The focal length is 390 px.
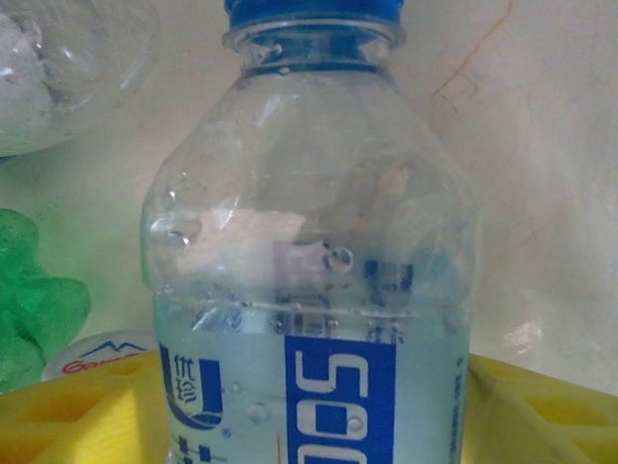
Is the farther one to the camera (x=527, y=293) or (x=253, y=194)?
(x=527, y=293)

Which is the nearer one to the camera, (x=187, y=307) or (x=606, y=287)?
(x=187, y=307)

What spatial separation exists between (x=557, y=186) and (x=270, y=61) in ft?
0.244

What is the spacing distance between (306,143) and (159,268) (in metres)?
0.035

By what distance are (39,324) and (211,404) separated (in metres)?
0.065

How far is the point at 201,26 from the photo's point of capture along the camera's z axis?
10.2cm

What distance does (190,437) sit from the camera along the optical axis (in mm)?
69

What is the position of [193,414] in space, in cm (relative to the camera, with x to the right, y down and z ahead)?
(-2.0, 3.2, 6.8)

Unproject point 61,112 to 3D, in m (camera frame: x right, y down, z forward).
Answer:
(-0.051, -0.024, 0.079)

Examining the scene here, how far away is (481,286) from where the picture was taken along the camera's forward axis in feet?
0.341

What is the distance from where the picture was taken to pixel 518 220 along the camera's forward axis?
0.322 feet

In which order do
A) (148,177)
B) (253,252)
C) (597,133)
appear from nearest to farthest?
(253,252)
(597,133)
(148,177)

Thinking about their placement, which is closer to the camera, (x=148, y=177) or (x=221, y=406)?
(x=221, y=406)

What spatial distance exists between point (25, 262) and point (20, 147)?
0.043 m

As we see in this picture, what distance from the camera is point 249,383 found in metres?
0.066

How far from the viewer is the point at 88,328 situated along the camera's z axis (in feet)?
0.434

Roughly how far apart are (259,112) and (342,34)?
0.072 feet

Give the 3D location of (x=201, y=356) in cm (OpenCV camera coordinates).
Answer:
(-1.8, 2.1, 6.7)

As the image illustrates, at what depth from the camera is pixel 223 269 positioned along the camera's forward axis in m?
0.066

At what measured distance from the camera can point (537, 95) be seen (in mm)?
91

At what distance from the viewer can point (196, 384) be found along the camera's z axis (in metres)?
0.067

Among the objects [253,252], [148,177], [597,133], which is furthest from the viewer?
[148,177]

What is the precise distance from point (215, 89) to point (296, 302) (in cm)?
6.9
